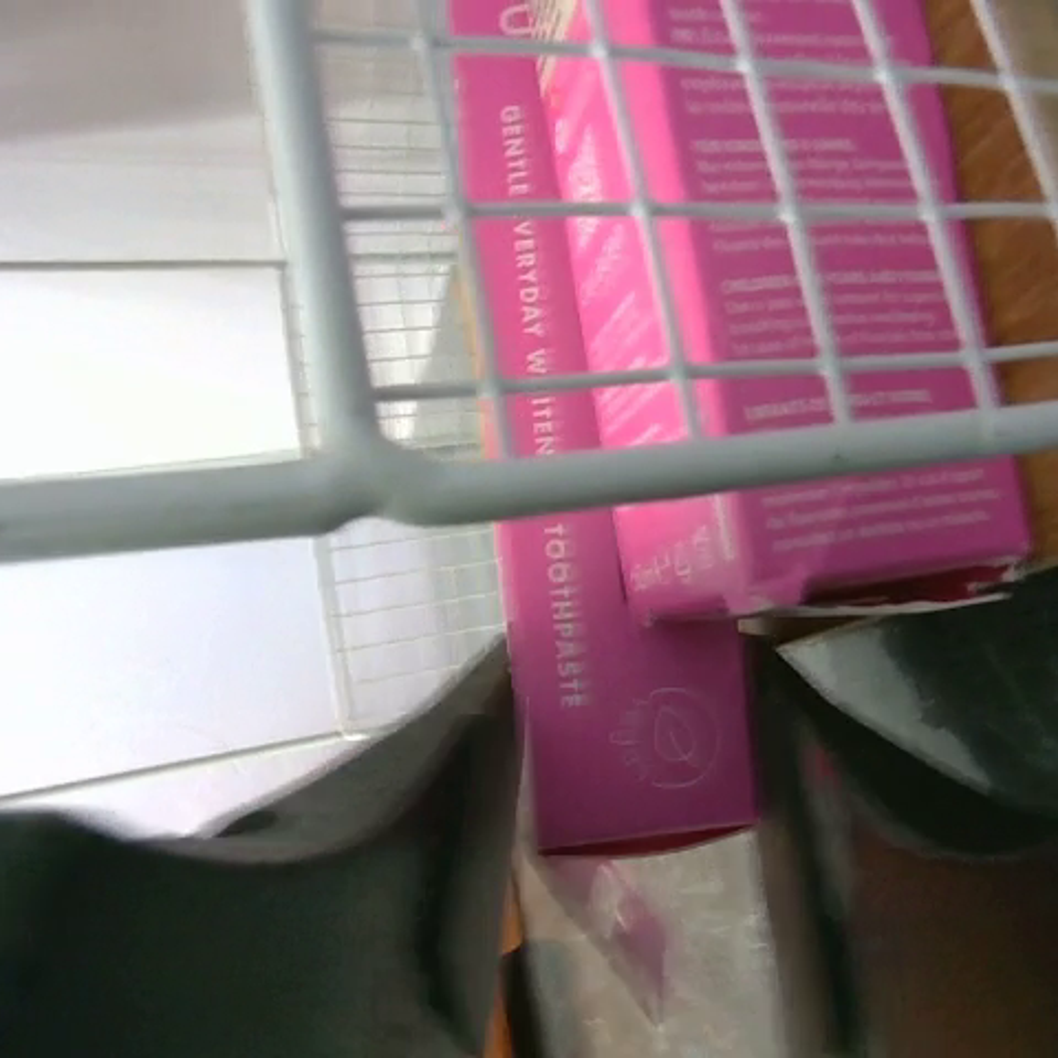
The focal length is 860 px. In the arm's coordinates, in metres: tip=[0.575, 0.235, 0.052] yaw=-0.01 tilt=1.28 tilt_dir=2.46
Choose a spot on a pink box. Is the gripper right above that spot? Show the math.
Pink box: at (763, 549)
Spot straight below the gripper: (808, 626)
Error right in the picture ~ 0.066 m (measured parallel to the ground, though from here the point appears left of the landing spot)
Error up in the picture ~ 0.035 m
Picture right, in the arm's axes = (cos(yaw), sin(yaw)) = (cos(-0.01), sin(-0.01)) = (1.000, -0.010)
Picture up, in the arm's axes = (-sin(yaw), cos(yaw)) = (0.010, 1.000)
Move = error right * picture right + error up * picture up = 0.066 * (1.000, -0.010) + 0.035 * (0.010, 1.000) = (0.066, 0.034) m
Target = tip + move = (0.575, 0.235) + (0.066, 0.034) = (0.641, 0.269) m
Distance to move = sqrt(0.066**2 + 0.034**2) = 0.074 m
Lined up (within 0.02 m)? 0.074 >= 0.02, so no
